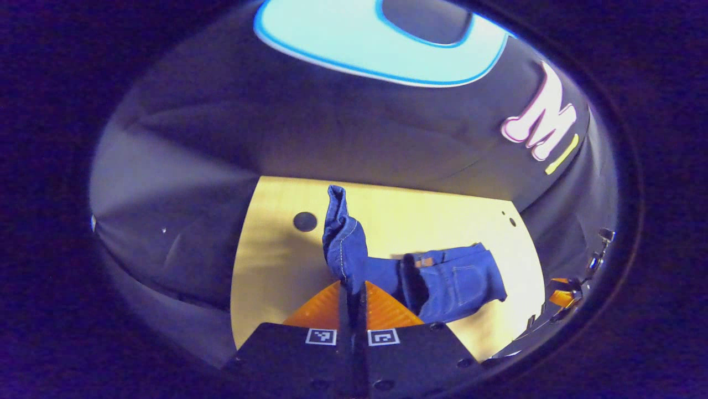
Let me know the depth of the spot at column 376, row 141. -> 285 millimetres.
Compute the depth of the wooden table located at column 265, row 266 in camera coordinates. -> 296 millimetres.
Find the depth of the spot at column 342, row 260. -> 134 millimetres.
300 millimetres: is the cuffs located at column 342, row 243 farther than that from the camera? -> Nope.
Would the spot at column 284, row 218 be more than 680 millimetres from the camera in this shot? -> Nope.
